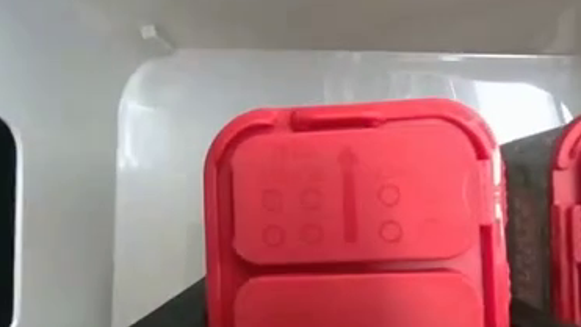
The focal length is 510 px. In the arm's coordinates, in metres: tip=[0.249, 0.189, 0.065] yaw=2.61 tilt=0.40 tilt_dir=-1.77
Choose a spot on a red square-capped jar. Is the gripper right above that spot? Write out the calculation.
Red square-capped jar: pixel (357, 299)
Spot straight below the gripper: (348, 294)
Gap right in the image ≈ 0.003 m
Gap up in the image ≈ 0.004 m
Image right, in the arm's axes = (cos(yaw), sin(yaw)) = (cos(2.61), sin(2.61)) = (-0.862, 0.507)
Image up, in the arm's axes = (-sin(yaw), cos(yaw)) = (-0.507, -0.862)
Move = gap right × image right + gap up × image up = 0.003 × (-0.862, 0.507) + 0.004 × (-0.507, -0.862) = (-0.005, -0.002) m
Goal = tip + move = (0.249, 0.189) + (-0.005, -0.002) = (0.244, 0.187) m
Length of the move = √((-0.005)² + (-0.002)²) = 0.005 m
Lined up (within 0.02 m)? 0.005 < 0.02, so yes
